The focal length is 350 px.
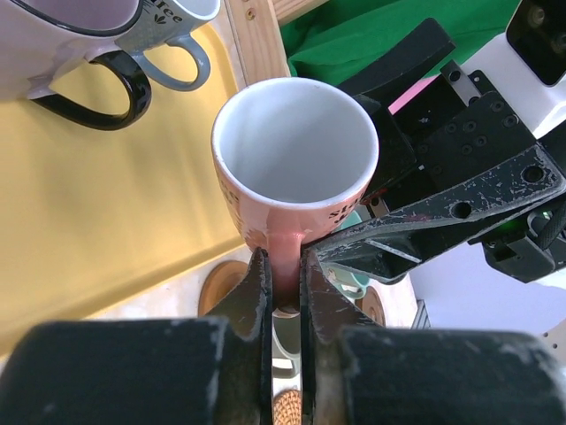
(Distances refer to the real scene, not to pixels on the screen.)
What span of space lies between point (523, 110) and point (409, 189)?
0.233 feet

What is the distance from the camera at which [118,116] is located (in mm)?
175

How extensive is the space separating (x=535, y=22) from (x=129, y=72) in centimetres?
19.5

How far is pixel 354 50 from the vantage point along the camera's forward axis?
367 millimetres

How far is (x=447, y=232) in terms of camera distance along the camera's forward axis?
178 mm

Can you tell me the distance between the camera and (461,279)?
0.880 meters

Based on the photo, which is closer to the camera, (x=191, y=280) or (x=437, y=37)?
(x=437, y=37)

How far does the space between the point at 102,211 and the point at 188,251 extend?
74 millimetres

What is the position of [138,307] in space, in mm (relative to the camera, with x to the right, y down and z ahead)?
(-98, 62, 226)

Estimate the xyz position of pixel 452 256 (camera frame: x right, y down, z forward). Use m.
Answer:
(0.422, 0.110, 0.878)

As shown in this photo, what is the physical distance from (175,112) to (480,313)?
2.946ft

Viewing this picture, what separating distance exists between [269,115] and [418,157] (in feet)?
0.310

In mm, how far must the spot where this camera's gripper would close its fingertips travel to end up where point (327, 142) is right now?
58

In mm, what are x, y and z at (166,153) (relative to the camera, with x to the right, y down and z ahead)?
(-95, -47, 272)

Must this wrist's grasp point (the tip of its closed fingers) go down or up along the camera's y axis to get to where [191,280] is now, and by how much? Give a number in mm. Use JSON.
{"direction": "down", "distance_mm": 33}

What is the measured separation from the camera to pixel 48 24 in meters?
0.123

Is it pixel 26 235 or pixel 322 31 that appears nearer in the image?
pixel 26 235

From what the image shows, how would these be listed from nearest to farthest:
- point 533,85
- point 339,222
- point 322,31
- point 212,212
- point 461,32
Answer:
point 339,222
point 533,85
point 212,212
point 461,32
point 322,31

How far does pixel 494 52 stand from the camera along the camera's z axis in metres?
0.188

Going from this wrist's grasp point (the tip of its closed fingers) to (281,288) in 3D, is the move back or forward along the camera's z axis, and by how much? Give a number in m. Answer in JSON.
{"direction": "back", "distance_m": 0.050}

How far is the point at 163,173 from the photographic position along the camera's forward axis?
264 millimetres

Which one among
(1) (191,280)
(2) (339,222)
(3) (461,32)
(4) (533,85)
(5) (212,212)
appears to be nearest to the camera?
(2) (339,222)

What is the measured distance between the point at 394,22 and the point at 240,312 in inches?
14.48

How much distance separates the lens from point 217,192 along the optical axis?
31.4cm

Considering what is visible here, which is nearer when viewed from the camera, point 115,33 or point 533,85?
point 115,33

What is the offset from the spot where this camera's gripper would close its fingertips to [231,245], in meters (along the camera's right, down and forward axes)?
(-0.052, 0.010, 0.164)

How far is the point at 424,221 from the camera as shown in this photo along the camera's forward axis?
15.6cm
